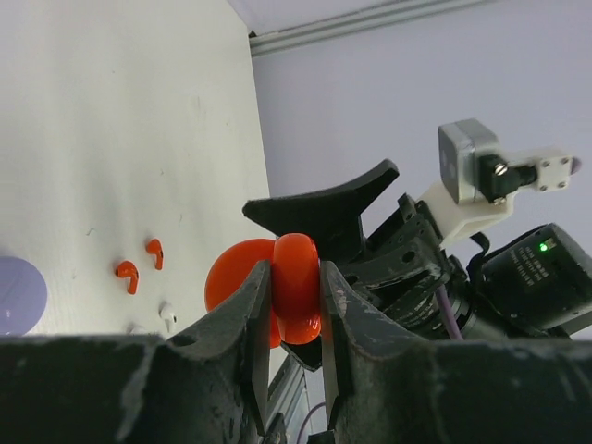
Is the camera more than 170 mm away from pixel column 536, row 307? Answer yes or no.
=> yes
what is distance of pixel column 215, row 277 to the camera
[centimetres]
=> 15.9 cm
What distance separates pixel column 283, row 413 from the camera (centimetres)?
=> 66.5 cm
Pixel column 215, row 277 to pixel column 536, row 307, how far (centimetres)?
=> 19.5 cm
